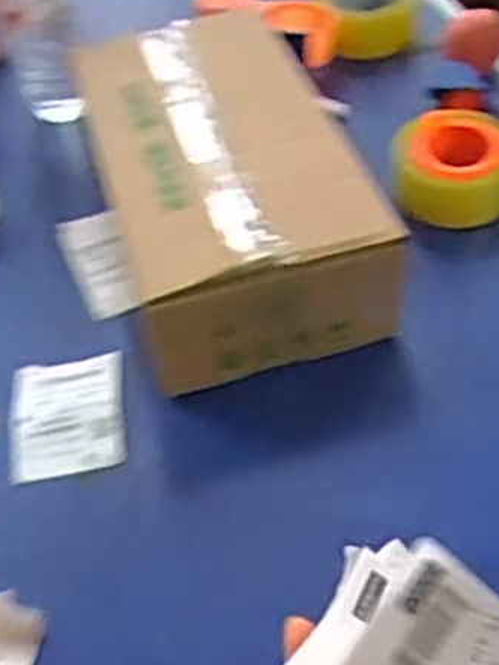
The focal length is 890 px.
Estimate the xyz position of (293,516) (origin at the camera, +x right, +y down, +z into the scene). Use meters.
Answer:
(0.030, 0.124, 0.598)

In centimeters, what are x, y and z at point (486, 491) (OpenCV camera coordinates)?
(15.8, 10.6, 59.6)

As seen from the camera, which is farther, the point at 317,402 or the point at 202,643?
the point at 317,402

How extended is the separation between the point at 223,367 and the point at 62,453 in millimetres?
133

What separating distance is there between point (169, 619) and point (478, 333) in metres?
0.315

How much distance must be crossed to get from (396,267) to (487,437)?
0.446 ft

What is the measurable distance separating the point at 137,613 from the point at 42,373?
212 mm

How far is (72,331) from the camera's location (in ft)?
2.372

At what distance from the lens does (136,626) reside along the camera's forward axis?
571 mm

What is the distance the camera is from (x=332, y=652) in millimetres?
264

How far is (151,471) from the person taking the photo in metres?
0.629

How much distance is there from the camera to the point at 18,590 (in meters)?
0.588

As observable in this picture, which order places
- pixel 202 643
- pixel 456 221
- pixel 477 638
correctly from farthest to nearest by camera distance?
pixel 456 221
pixel 202 643
pixel 477 638

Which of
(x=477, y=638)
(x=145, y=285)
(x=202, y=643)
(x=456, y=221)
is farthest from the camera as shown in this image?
(x=456, y=221)

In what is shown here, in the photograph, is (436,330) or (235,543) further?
(436,330)

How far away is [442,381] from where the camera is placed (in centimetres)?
66.2

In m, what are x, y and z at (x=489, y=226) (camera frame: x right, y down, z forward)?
(0.208, -0.092, 0.773)

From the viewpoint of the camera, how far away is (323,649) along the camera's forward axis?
265mm

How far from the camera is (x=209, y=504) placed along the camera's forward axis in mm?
611

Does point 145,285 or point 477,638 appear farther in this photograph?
point 145,285

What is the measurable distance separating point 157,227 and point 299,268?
4.86 inches

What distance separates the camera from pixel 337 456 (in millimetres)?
624

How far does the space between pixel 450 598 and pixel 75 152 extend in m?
0.709
